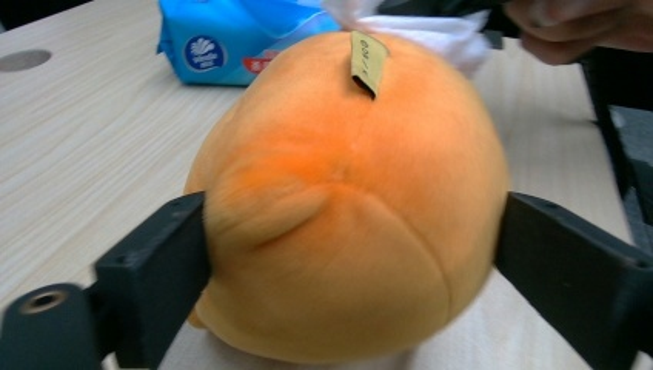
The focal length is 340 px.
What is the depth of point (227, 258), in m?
0.077
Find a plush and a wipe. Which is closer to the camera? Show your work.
Plush: pixel (347, 208), depth ≈ 6.9 cm
Wipe: pixel (430, 36), depth ≈ 11.4 cm
Depths: 6.9 < 11.4
Closer to the camera: plush
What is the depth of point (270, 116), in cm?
7.7
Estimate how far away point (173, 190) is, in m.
0.207
